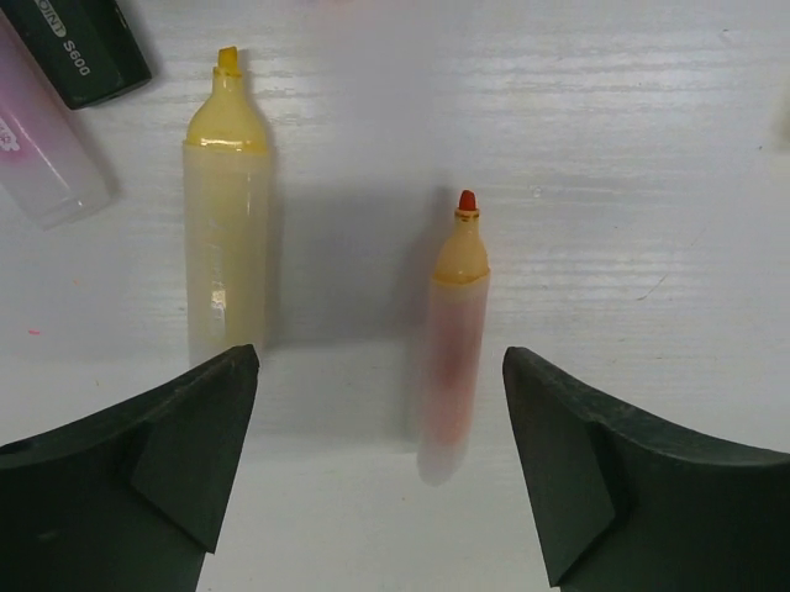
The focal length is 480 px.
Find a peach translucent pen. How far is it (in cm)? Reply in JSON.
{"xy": [462, 274], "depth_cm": 15.2}
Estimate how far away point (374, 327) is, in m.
0.167
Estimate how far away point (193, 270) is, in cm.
14.6
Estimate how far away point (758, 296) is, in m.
0.171
